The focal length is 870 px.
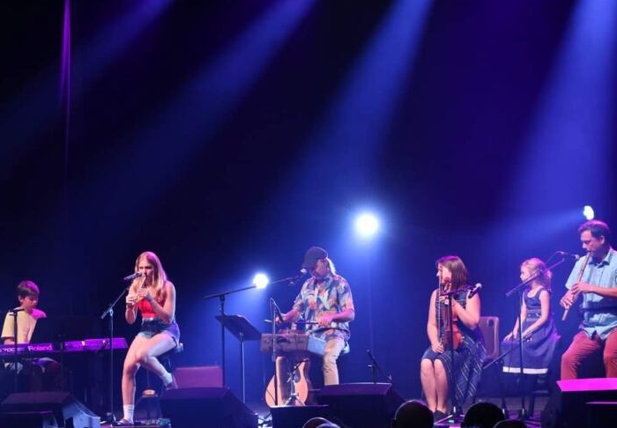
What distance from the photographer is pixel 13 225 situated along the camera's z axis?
1273cm

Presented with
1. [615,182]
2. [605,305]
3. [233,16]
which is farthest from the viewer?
[233,16]

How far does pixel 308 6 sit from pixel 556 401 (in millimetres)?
7352

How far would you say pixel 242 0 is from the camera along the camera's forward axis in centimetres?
1269

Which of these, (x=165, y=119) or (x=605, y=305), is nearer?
(x=605, y=305)

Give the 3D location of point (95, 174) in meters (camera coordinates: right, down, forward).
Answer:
(-3.16, -0.58, 12.93)

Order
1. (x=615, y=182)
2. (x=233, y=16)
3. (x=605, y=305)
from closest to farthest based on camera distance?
(x=605, y=305)
(x=615, y=182)
(x=233, y=16)

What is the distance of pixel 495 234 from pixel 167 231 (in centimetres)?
491

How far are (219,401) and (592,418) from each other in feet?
10.9

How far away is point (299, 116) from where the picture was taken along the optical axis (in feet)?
42.1

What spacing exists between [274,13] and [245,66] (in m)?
0.91

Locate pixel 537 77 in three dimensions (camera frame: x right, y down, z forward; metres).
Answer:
(2.98, -1.79, 11.29)

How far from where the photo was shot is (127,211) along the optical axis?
13.1 m

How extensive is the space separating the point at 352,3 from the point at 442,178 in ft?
9.19

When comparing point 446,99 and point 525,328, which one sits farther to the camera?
point 446,99

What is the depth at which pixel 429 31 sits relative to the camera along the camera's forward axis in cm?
1182

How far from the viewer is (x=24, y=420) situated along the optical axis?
7896mm

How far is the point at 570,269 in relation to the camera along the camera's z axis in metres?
11.3

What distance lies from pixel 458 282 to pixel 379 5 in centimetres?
509

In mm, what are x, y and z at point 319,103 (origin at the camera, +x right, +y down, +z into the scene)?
(161, -1615, 12674)

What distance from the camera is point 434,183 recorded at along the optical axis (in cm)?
1195

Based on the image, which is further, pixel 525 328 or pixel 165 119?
pixel 165 119

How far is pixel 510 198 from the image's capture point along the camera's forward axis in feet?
38.2
